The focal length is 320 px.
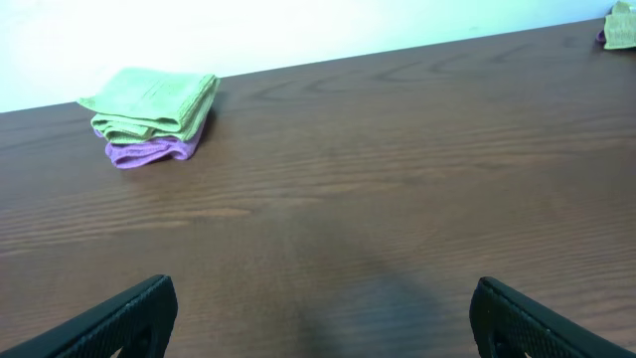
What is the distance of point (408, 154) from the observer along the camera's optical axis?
369 millimetres

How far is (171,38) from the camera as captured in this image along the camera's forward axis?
56.1 centimetres

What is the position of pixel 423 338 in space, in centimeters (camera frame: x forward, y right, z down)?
(22.0, 7.1, 10.9)

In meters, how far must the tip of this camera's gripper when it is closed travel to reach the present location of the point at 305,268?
0.181

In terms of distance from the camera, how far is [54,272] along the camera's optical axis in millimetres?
294

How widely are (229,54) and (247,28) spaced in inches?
2.29

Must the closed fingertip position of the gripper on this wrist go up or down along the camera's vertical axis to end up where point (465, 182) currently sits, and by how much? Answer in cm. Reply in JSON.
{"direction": "up", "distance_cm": 3.1}

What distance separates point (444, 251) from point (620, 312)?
0.386 ft

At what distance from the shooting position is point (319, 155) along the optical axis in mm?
385

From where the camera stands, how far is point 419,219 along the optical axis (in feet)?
0.977

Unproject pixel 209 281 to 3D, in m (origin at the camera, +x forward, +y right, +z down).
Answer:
(0.271, -0.094, 0.086)

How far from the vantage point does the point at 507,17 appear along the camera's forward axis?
60.4 cm

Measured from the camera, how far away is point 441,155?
36.2 centimetres

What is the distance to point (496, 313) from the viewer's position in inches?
3.24

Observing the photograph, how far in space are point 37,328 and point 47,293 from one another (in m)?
0.032

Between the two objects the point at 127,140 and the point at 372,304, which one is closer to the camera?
the point at 372,304

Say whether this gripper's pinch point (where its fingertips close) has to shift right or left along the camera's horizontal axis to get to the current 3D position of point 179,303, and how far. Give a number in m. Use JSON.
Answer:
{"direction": "left", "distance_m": 0.113}

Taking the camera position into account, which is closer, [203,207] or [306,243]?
[306,243]

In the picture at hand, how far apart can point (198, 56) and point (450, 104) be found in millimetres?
443

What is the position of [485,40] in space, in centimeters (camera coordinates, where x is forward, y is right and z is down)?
(59.2, 30.5, -25.8)

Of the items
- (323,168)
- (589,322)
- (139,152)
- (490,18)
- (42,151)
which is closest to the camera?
(589,322)

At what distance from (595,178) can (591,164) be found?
2.3 cm

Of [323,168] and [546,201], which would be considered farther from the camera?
[323,168]

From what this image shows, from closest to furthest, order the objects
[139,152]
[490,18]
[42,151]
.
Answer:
[139,152]
[42,151]
[490,18]

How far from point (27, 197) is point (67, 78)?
30.2 cm

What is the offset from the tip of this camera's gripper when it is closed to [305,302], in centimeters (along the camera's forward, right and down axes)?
(15.3, -1.1, 6.1)

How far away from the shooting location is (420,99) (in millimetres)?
458
